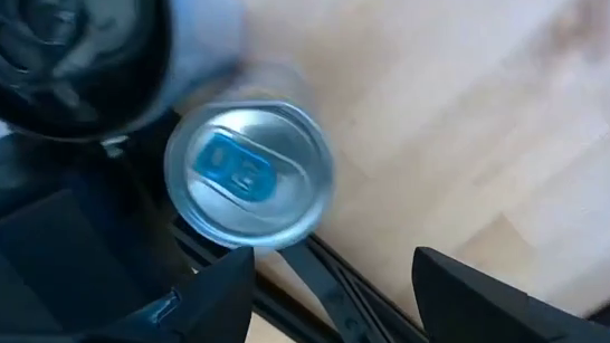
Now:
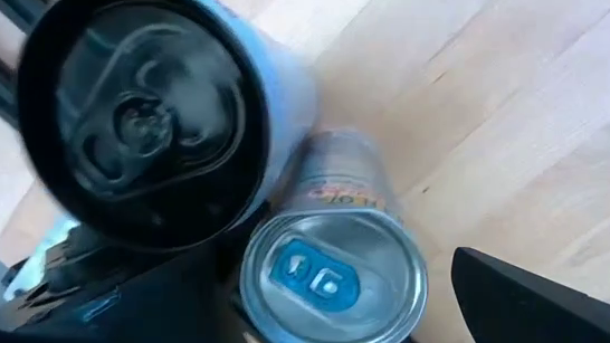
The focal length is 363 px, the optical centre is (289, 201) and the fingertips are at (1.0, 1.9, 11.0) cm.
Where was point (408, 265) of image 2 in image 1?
[318, 157]
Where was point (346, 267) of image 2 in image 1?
[264, 159]
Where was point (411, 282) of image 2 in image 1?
[321, 173]
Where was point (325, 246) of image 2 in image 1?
[244, 139]
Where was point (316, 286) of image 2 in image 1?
[237, 178]
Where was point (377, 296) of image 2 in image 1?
[292, 187]
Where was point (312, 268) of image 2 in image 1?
[233, 161]
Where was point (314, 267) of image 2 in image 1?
[235, 160]
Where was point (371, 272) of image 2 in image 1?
[286, 163]
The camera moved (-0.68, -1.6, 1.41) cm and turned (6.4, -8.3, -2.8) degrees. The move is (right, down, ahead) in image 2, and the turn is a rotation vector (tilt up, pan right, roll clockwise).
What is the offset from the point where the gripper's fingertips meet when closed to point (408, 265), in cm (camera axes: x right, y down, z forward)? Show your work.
Same point in image 1: (318, 157)
Lens distortion: small
Without the rotation = (318, 157) rotated by (-6.4, 8.3, 2.8) degrees = (373, 200)
Parallax in y = 200 - 265 = -65 px
Pixels from centre = 200 - 201 = -1 px
Depth = (focal length × move down - pixels from centre × move ahead) / parallax = (363 × (-1.6) - (-1) × 1.41) / (-65) = (-580.8 - (-1.41)) / (-65) = -579.39 / (-65) = 8.9 cm
Right of the camera = (x - centre x) × depth / focal length = (408 - 289) × 8.9 / 363 = 2.9 cm
Down from the camera = (y - centre y) × depth / focal length = (265 - 201) × 8.9 / 363 = 1.6 cm
From the fingertips = (right, down, depth) - fingertips = (2.9, 1.6, 8.9) - (1.0, 1.9, 11.0) = (1.9, -0.3, -2.1) cm
Would the fingertips close on that exact spot? yes
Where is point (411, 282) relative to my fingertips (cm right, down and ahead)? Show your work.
Same point in image 1: (321, 173)
Lens distortion: small
Without the rotation = (321, 173) rotated by (-6.4, 8.3, 2.8) degrees = (375, 216)
Parallax in y = 216 - 282 = -66 px
Pixels from centre = 216 - 201 = 15 px
Depth = (focal length × move down - pixels from centre × move ahead) / parallax = (363 × (-1.6) - 15 × 1.41) / (-66) = (-580.8 - 21.15) / (-66) = -601.95 / (-66) = 9.1 cm
Right of the camera = (x - centre x) × depth / focal length = (411 - 289) × 9.1 / 363 = 3.1 cm
Down from the camera = (y - centre y) × depth / focal length = (282 - 201) × 9.1 / 363 = 2.0 cm
From the fingertips = (right, down, depth) - fingertips = (3.1, 2.0, 9.1) - (1.0, 1.9, 11.0) = (2.1, 0.1, -1.9) cm
Would the fingertips close on that exact spot? maybe
